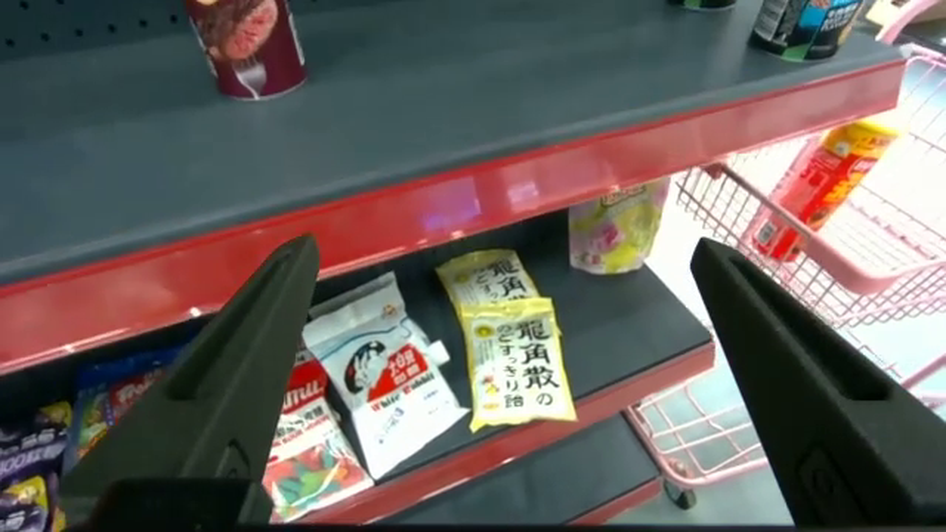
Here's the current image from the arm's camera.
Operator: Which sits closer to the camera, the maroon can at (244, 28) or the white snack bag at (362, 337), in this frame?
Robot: The maroon can.
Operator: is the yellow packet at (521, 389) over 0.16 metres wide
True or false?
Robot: False.
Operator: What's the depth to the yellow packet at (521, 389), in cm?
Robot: 61.2 centimetres.
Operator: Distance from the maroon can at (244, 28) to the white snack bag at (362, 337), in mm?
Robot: 402 millimetres.
